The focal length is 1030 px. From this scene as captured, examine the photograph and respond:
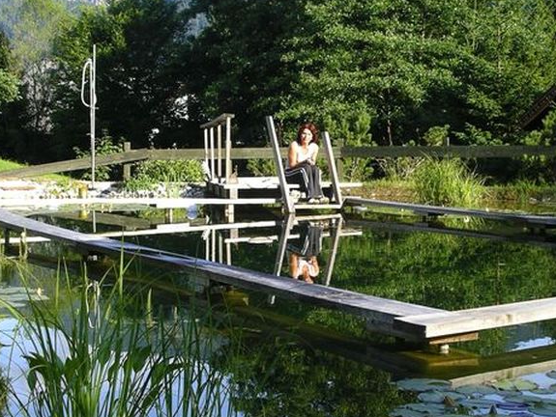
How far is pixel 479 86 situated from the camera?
25009 mm

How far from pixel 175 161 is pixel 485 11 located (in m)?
11.3

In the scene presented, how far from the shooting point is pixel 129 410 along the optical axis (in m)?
3.45

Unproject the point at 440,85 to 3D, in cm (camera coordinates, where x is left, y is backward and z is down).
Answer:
(-402, -2549, -305)

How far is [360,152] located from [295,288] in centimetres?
1250

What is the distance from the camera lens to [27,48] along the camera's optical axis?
1925 inches

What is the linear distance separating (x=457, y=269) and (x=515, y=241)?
2566mm

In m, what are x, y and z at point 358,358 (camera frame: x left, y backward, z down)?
(-0.38, -4.87, 0.71)

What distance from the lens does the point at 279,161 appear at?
13515 millimetres

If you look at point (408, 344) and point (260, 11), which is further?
point (260, 11)

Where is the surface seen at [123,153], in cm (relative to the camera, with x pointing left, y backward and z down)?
(287, -1918, -101)

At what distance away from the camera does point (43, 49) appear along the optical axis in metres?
49.5

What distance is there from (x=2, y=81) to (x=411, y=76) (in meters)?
12.9

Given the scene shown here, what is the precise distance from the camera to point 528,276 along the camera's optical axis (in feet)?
25.0

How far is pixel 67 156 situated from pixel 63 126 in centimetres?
135

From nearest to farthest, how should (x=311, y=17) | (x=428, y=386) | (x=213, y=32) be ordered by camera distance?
(x=428, y=386) → (x=311, y=17) → (x=213, y=32)

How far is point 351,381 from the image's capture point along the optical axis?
173 inches

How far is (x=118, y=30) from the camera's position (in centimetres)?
3365

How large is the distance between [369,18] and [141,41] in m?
10.1

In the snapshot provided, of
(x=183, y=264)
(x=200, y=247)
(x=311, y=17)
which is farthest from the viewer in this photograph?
(x=311, y=17)

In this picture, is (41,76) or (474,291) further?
(41,76)

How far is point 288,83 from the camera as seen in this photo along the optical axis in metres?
28.0
